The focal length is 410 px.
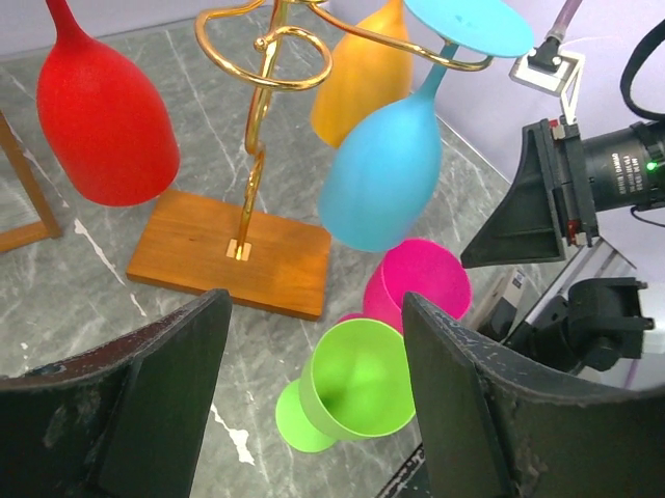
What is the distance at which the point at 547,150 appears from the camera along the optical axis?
0.277m

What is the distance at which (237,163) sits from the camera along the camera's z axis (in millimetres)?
559

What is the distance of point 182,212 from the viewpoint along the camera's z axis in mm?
473

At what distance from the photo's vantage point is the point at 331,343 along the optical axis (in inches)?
12.67

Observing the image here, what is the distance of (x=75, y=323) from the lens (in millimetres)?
398

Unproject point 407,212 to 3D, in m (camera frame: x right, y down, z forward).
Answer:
(0.054, -0.028, 0.288)

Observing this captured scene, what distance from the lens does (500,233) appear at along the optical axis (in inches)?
12.54

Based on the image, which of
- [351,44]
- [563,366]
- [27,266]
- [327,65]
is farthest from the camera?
[563,366]

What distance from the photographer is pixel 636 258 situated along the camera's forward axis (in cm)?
67.8

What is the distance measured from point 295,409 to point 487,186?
1.616 ft

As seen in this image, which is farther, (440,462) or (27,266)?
(27,266)

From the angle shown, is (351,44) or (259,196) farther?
(259,196)

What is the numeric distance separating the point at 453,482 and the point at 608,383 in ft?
1.908

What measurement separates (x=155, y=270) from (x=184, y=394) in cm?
35.9

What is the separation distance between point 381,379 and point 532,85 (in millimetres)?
260

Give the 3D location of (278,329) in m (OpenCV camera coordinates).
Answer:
(-0.059, 0.087, 0.456)

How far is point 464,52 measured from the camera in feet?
2.320

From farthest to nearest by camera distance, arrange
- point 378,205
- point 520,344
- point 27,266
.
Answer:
point 520,344
point 27,266
point 378,205

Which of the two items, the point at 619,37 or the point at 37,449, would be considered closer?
the point at 37,449

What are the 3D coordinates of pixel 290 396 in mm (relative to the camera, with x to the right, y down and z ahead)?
(-42, 150, 418)

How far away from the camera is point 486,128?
0.749 meters

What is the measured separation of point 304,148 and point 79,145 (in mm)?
391

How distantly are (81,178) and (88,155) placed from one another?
0.028 meters
